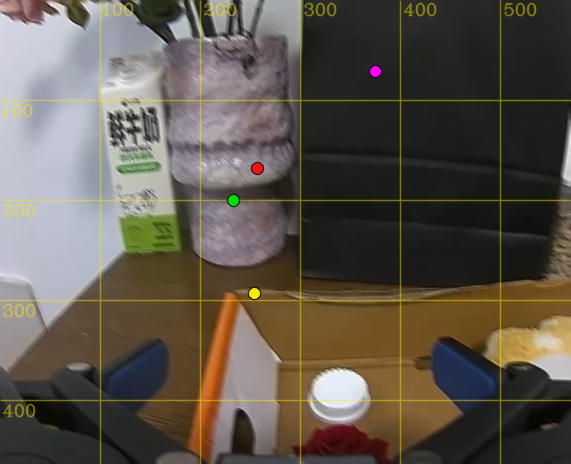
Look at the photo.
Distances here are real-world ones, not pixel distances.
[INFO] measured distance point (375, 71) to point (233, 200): 18.7 centimetres
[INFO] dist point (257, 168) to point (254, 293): 15.5 centimetres
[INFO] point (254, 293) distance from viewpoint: 27.2 centimetres
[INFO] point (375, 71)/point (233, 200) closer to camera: point (375, 71)
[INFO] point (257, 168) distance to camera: 39.0 centimetres
